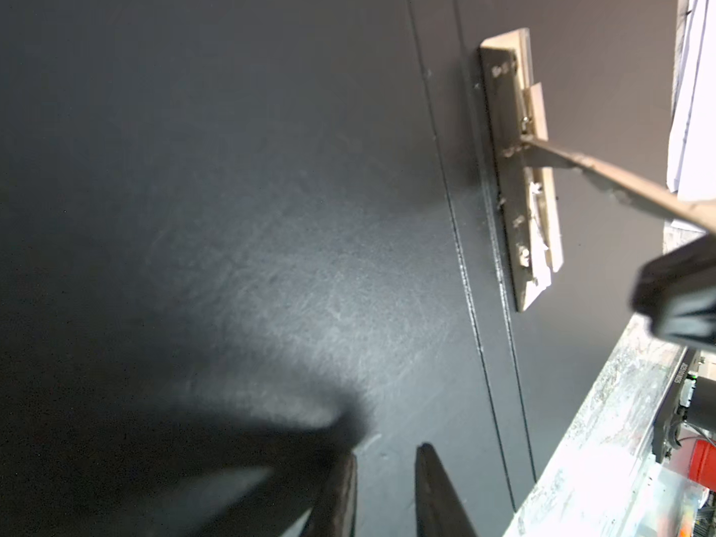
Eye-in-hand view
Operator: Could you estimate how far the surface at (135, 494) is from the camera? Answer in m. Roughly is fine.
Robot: Looks like 0.07 m.
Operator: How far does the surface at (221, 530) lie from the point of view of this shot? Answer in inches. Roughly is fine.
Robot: It's 3 in away.
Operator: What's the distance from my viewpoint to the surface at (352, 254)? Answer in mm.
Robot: Roughly 90 mm from the viewpoint.
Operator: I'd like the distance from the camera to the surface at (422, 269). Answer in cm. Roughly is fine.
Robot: 11 cm or so.
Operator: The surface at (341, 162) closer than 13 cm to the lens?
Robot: yep
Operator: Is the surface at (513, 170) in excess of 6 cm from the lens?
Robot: yep
